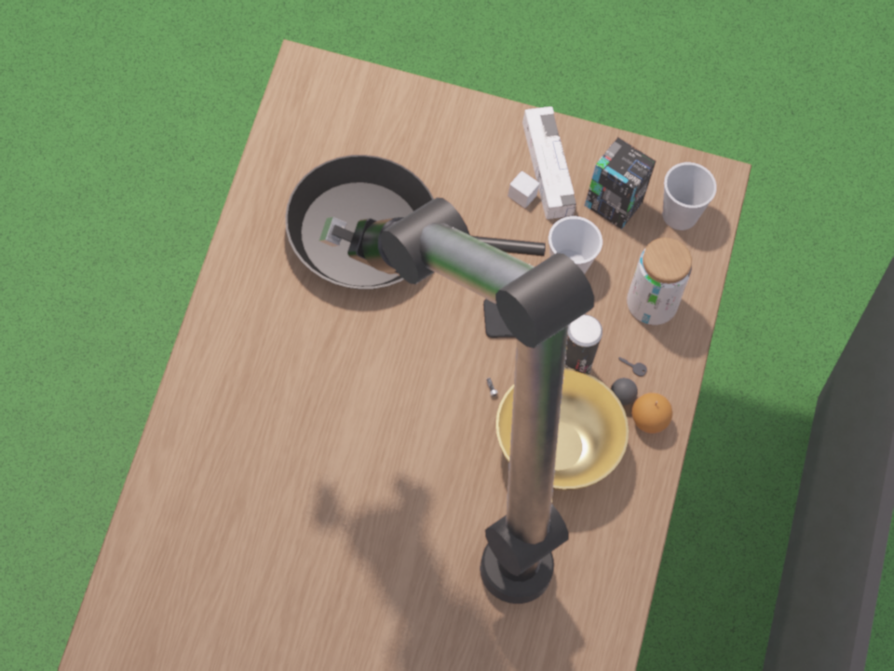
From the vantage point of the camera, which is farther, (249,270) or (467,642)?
(249,270)

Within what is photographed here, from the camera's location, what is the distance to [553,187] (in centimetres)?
359.7

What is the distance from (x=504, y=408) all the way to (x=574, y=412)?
0.393ft

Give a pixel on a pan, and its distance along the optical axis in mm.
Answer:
(354, 200), 3593 mm

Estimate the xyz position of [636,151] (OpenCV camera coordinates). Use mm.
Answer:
(294, -285, 3537)

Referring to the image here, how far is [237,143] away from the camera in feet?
14.66

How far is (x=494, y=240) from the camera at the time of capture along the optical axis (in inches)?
138.45

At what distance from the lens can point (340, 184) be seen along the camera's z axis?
3603mm

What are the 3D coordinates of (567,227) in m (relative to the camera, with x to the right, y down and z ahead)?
(0.187, -0.167, 3.542)

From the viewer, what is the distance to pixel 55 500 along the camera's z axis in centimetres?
409.3

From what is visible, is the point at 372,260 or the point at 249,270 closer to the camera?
the point at 372,260

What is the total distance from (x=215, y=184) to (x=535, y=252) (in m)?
1.10

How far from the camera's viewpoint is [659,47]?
4.67 meters

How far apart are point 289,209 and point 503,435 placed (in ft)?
1.63

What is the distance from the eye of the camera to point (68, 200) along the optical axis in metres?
4.38

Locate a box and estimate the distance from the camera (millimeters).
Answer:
(619, 183), 3518 millimeters

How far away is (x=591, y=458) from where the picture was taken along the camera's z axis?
3420 mm

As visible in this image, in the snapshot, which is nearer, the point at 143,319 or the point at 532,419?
the point at 532,419

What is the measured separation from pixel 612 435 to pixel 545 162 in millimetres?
479
